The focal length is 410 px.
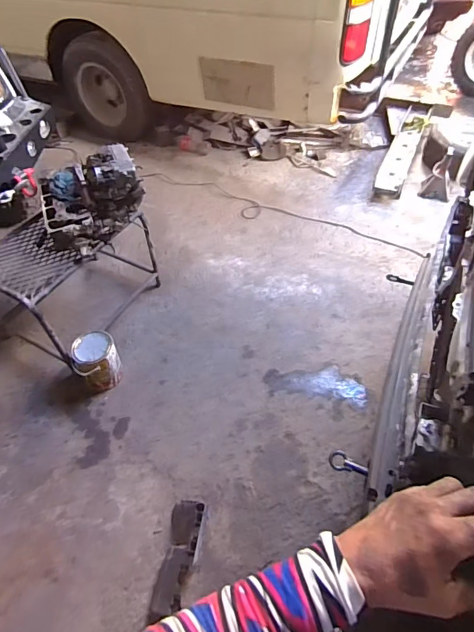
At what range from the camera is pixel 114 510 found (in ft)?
4.832

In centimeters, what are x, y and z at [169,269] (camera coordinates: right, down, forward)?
(-37.9, -26.3, 228.1)

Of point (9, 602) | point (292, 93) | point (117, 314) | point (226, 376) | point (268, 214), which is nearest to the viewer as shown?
point (9, 602)

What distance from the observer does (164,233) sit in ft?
7.888

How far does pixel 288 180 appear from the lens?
280.5 cm

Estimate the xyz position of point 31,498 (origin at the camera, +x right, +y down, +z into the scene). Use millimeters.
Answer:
(-728, 641, 1480)

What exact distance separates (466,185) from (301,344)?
897 mm

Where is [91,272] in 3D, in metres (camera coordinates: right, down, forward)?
(-0.822, -0.247, 2.296)

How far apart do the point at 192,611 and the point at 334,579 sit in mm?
124

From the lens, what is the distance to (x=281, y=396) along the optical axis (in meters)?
1.722

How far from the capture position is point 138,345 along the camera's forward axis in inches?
73.79

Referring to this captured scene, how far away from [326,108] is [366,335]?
4.308 feet

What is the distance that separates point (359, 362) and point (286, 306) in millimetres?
471

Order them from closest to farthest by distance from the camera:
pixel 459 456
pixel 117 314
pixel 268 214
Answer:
pixel 459 456 < pixel 117 314 < pixel 268 214

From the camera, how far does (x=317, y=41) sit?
2.006m

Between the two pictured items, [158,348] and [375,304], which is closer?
[158,348]

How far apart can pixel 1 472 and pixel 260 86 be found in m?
2.279

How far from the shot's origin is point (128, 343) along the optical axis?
188.9cm

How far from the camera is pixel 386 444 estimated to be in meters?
1.099

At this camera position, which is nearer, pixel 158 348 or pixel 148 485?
pixel 148 485

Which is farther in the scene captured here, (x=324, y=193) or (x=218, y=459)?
(x=324, y=193)

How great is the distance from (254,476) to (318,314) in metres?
0.829

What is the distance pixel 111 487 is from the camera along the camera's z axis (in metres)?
1.508
